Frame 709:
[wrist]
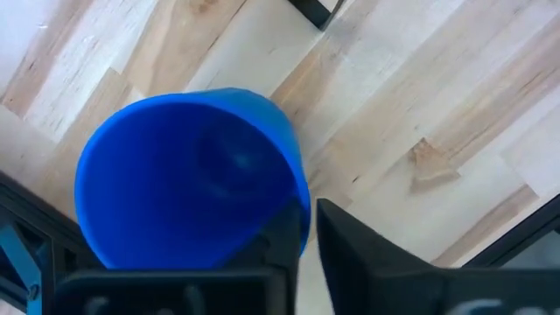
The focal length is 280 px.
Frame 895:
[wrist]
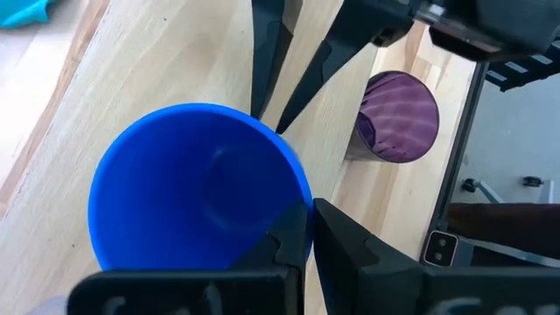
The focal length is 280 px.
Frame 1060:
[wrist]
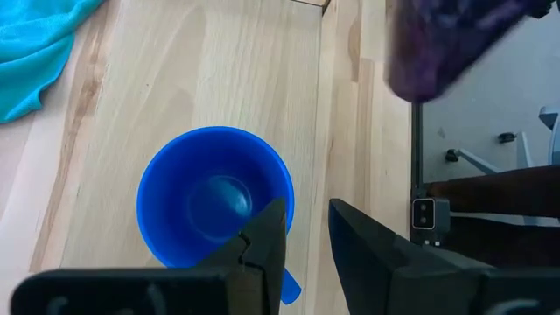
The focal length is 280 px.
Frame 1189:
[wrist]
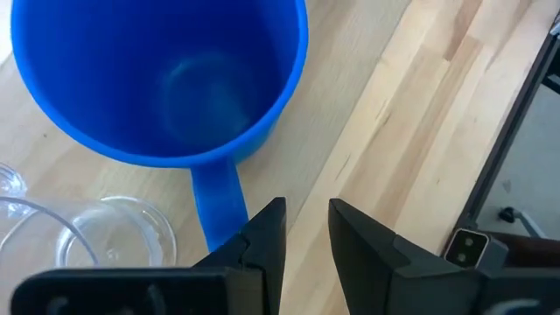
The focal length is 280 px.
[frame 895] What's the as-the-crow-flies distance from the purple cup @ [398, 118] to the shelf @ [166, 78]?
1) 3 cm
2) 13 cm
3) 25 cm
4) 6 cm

3

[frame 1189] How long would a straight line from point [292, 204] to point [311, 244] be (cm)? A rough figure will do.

5 cm

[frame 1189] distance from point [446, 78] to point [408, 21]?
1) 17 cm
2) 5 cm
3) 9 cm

3

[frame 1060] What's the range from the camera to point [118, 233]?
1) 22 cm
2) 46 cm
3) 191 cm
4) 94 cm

1

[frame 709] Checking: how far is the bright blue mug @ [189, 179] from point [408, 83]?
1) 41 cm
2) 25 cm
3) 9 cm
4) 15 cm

4

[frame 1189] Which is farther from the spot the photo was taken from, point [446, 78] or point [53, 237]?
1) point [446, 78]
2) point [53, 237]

1

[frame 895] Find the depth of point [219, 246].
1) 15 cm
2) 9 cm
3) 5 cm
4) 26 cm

1

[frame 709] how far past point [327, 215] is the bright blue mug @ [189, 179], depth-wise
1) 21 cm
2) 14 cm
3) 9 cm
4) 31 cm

3

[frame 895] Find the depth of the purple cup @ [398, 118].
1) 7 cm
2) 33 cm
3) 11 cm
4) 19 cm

2

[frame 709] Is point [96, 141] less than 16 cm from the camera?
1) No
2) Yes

2

